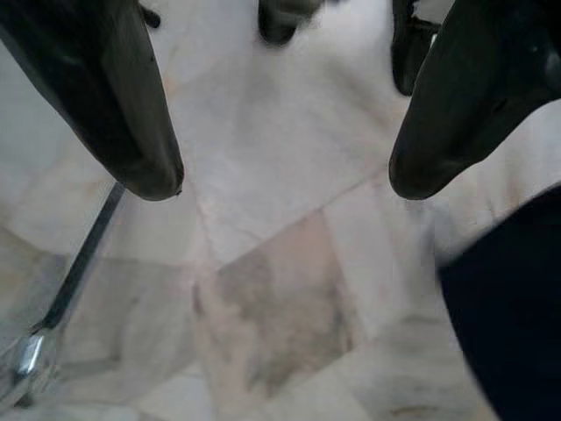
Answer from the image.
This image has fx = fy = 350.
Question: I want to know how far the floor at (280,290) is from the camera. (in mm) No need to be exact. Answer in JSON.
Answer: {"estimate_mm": 693}

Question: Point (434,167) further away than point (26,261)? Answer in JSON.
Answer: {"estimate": false}

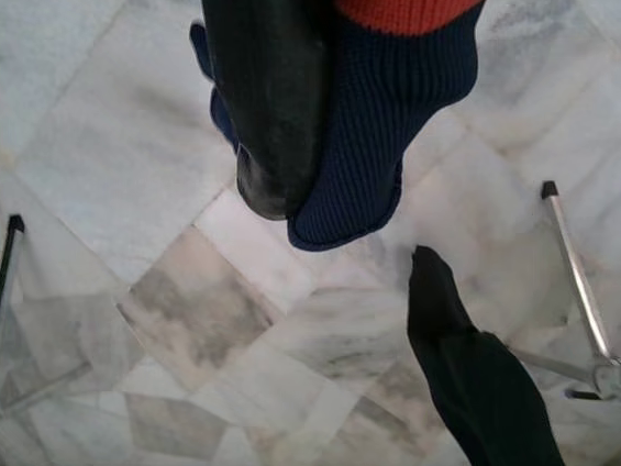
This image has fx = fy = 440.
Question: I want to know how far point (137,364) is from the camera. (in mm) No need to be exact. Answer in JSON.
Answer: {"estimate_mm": 1061}

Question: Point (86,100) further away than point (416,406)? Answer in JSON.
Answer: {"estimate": false}

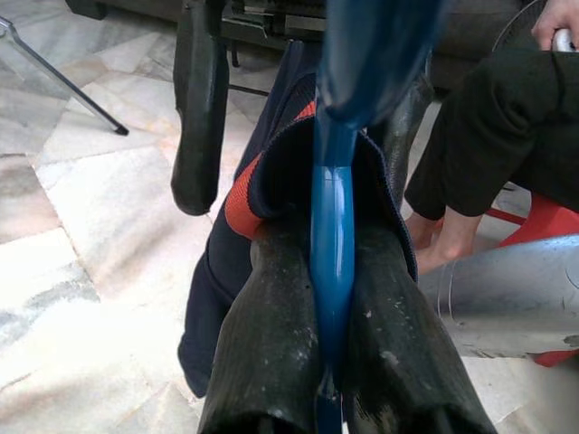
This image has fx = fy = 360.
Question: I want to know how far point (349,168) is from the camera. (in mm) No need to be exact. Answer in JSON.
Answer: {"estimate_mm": 72}

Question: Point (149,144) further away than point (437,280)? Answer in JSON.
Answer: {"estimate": true}

